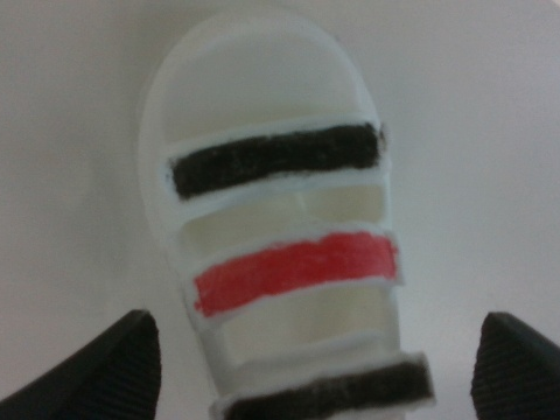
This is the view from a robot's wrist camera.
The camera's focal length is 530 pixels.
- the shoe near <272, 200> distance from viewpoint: 0.107 m
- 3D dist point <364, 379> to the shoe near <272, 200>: 0.039 m
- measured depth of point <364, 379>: 0.098 m
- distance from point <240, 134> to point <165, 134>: 0.018 m
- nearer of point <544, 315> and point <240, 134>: Point <240, 134>
